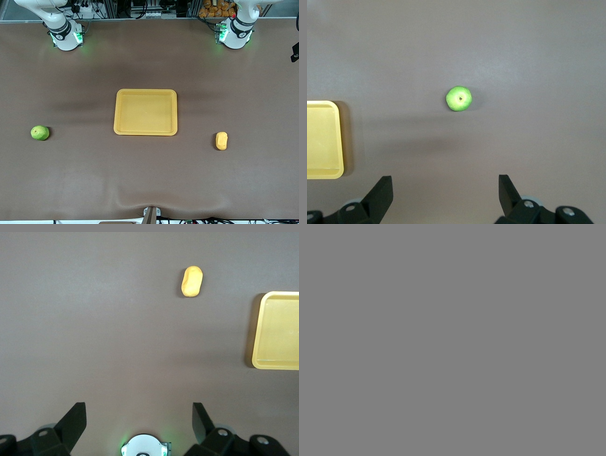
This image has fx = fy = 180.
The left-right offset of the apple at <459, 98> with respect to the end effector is 1.8 cm right.
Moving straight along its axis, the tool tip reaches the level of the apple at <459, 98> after 37.0 cm.
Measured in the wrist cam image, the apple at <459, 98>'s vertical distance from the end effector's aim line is 5.9 cm up.
